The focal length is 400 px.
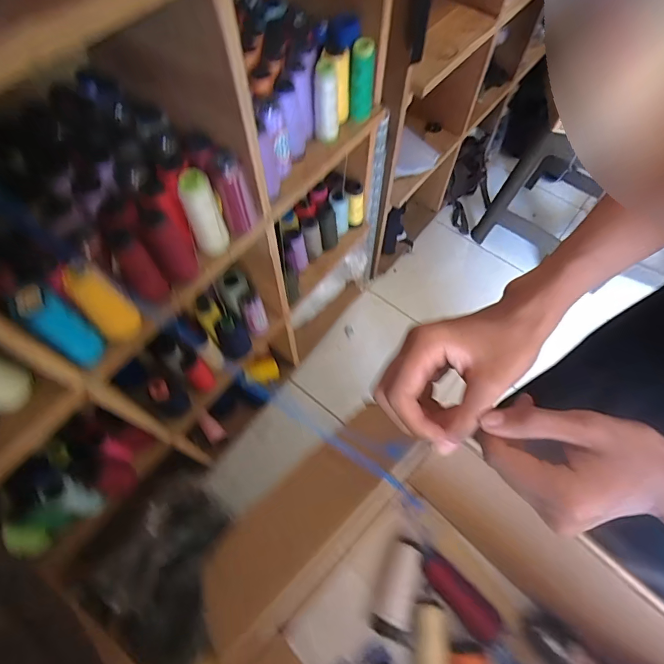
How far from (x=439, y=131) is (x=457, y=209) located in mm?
365

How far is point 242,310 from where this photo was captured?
80.8 cm

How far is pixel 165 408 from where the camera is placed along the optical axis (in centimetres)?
75.5

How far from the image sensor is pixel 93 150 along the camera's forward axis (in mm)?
540

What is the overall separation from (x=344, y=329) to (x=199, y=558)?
0.713 metres

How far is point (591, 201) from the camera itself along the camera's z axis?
152.7cm

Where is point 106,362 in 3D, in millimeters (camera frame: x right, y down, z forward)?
(-283, 38, 505)

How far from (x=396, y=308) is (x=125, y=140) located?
934 millimetres

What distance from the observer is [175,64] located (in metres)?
0.435

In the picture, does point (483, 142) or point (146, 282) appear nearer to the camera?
point (146, 282)

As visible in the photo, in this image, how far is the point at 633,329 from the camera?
45.6cm

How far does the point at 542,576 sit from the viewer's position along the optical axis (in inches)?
21.57

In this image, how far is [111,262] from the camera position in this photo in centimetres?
46.5

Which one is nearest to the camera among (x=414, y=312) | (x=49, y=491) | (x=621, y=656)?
(x=621, y=656)

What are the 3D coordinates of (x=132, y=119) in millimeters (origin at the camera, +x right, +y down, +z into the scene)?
(-274, -292, 554)

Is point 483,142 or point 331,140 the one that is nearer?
point 331,140

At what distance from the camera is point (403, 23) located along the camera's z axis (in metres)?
0.677

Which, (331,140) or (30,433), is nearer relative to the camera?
(30,433)

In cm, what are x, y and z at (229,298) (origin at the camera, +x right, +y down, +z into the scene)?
(-20.0, -6.5, 78.5)

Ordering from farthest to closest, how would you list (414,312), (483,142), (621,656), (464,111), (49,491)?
(483,142) → (414,312) → (464,111) → (49,491) → (621,656)

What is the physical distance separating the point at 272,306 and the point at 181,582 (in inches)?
22.16

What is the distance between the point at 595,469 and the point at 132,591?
2.948ft

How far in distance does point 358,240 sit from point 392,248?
321 mm
